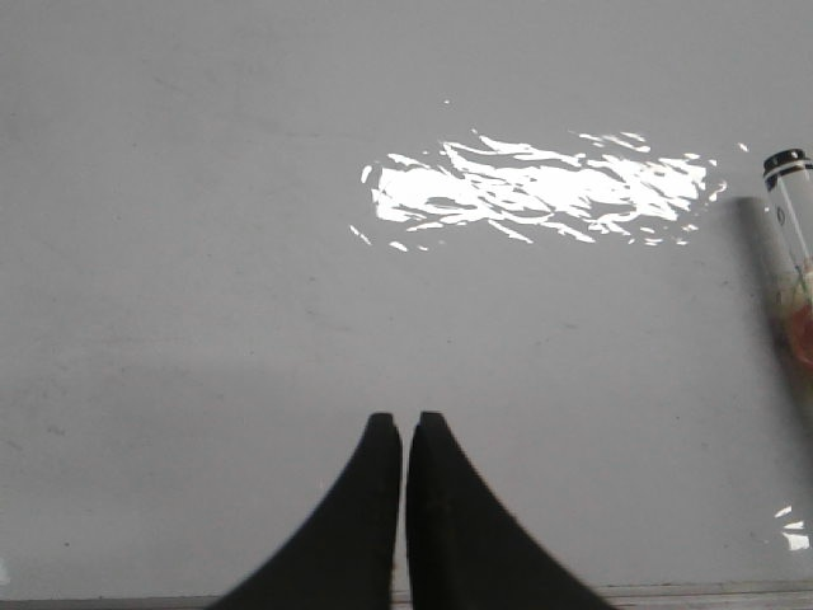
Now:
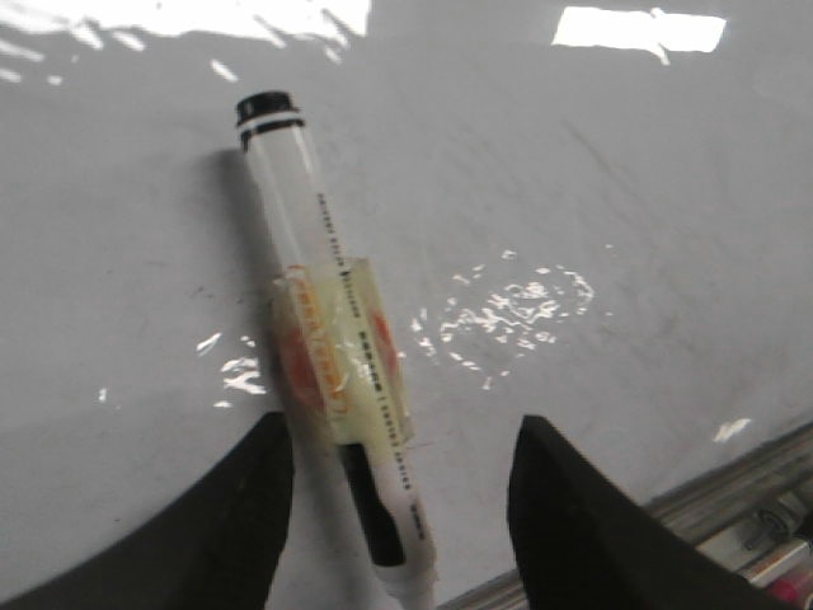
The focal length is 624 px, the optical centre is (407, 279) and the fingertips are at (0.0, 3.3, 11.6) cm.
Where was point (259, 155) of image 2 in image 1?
[782, 188]
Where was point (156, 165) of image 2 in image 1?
[700, 203]
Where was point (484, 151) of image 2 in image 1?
out of view
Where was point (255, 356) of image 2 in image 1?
[763, 333]
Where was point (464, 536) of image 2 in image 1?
out of view
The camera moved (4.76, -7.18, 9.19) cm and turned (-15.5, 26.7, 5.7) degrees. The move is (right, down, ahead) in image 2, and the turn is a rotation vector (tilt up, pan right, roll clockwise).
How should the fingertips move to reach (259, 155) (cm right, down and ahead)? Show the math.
Same point in image 1: (782, 188)
Lens distortion: small
Corrected for the turn = (782, 188) rotated by (15.5, -26.7, -5.7) degrees = (450, 7)
Shift in x = 450 - 259 = 191 px
Pixels from centre = 450 - 407 = 43 px
Depth = (focal length * move right - pixels from centre * move ahead) / shift = (624 * 4.76 - 43 * 9.19) / 191 = (2970.24 - 395.17) / 191 = 2575.07 / 191 = 13.5 cm
Right of the camera = (x - centre x) * depth / focal length = (259 - 407) * 13.5 / 624 = -3.2 cm
Down from the camera = (y - centre y) * depth / focal length = (155 - 279) * 13.5 / 624 = -2.7 cm
From the fingertips = (right, down, depth) - fingertips = (-3.2, -2.7, 13.5) - (0.0, 3.3, 11.6) = (-3.2, -6.0, 1.9) cm
Would closing now pinch that exact spot? no
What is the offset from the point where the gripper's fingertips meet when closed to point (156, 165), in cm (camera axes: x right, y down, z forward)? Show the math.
Same point in image 1: (700, 203)
Lens distortion: small
Corrected for the turn = (700, 203) rotated by (15.5, -26.7, -5.7) degrees = (381, 21)
Shift in x = 381 - 156 = 225 px
Pixels from centre = 381 - 407 = -26 px
Depth = (focal length * move right - pixels from centre * move ahead) / shift = (624 * 4.76 - (-26) * 9.19) / 225 = (2970.24 - (-238.94)) / 225 = 3209.18 / 225 = 14.3 cm
Right of the camera = (x - centre x) * depth / focal length = (156 - 407) * 14.3 / 624 = -5.8 cm
Down from the camera = (y - centre y) * depth / focal length = (165 - 279) * 14.3 / 624 = -2.6 cm
From the fingertips = (right, down, depth) - fingertips = (-5.8, -2.6, 14.3) - (0.0, 3.3, 11.6) = (-5.8, -5.9, 2.7) cm
Would closing now pinch that exact spot? no
